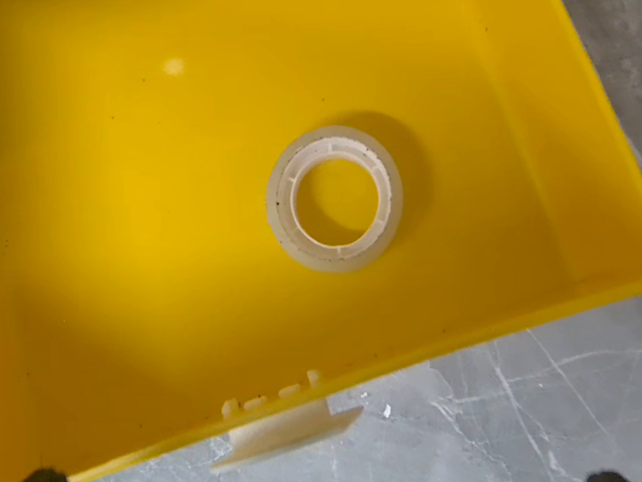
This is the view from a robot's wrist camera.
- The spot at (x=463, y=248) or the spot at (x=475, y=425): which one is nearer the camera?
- the spot at (x=463, y=248)
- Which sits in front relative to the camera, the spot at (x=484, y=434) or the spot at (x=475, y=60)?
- the spot at (x=475, y=60)
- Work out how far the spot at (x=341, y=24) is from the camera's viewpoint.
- roughly 18.8 centimetres
